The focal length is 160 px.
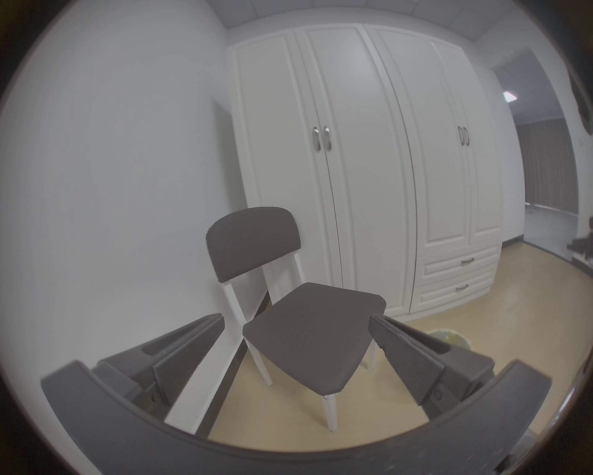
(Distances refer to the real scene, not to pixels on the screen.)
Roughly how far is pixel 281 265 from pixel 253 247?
28.5cm

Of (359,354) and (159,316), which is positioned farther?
(159,316)

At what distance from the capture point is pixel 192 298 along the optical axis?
0.56 meters

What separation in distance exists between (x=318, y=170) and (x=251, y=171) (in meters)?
0.31

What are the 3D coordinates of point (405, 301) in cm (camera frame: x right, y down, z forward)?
(61.8, 35.9, 76.8)

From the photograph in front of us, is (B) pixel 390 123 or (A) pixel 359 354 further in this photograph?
(B) pixel 390 123

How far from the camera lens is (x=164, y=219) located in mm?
483

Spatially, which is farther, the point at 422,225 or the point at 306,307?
the point at 422,225

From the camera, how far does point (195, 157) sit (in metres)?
0.66

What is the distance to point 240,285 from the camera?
36.59 inches

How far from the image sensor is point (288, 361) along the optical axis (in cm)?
33.5

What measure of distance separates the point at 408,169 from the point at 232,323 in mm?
1174

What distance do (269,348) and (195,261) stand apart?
0.47 meters

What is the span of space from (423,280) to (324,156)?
83.3 cm

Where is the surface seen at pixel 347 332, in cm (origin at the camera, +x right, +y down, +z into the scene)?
(13.9, 26.0, 38.8)

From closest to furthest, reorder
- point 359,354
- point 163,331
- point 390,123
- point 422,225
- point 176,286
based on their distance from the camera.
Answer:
point 359,354
point 163,331
point 176,286
point 390,123
point 422,225

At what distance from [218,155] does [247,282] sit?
32.96 inches

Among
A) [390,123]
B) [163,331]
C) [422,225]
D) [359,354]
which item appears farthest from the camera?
[422,225]

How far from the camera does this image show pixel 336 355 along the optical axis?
32.6cm

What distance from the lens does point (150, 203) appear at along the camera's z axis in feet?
1.39

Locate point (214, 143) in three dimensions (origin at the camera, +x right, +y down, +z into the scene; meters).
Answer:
(-0.495, -0.567, 0.813)

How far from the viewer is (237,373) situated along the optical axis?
2.215 ft

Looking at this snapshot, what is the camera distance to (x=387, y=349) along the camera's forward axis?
68mm
